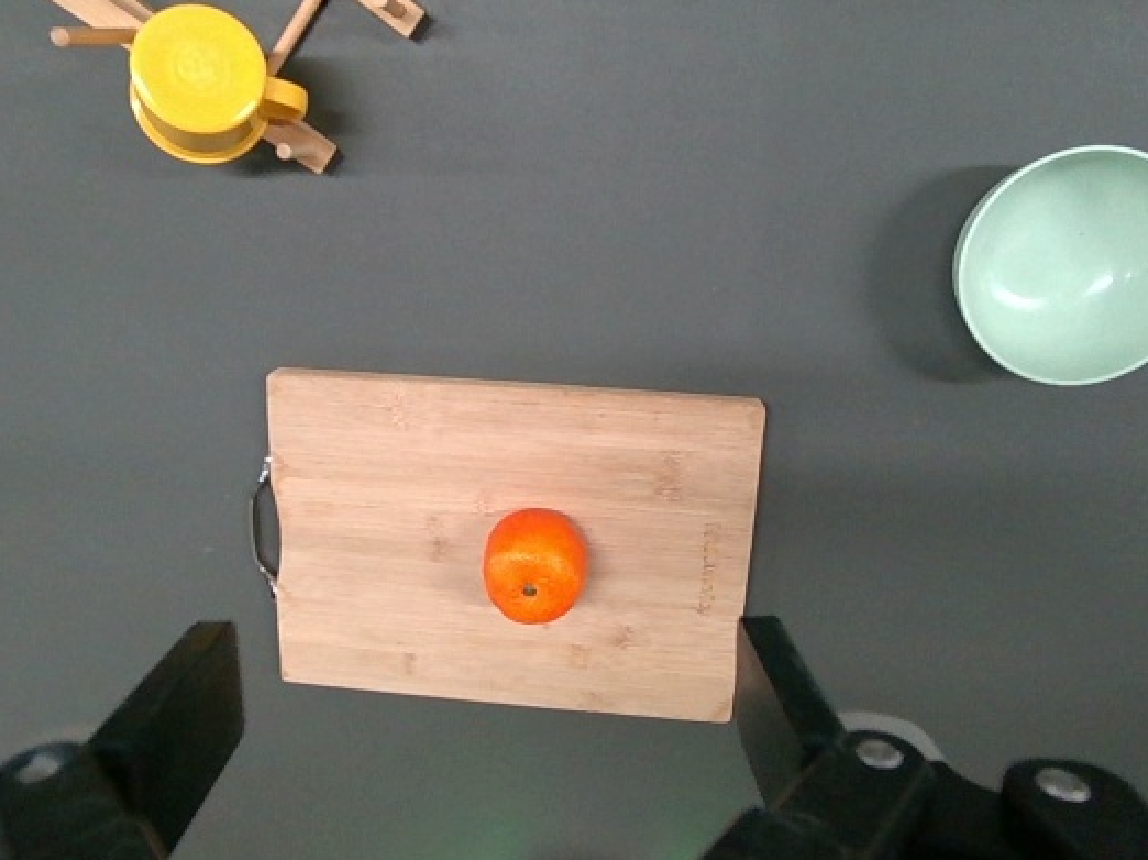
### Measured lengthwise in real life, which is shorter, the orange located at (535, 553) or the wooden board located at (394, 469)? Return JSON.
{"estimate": "orange"}

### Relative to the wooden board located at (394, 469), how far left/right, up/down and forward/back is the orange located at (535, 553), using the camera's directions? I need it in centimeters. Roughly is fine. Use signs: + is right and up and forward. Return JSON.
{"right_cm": 10, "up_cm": -5, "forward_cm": -5}

